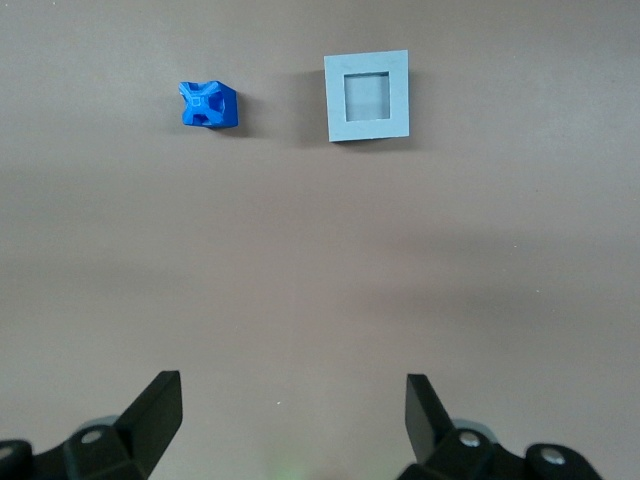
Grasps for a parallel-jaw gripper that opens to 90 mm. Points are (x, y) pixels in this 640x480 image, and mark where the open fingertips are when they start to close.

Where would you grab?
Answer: [[204, 138], [208, 72]]

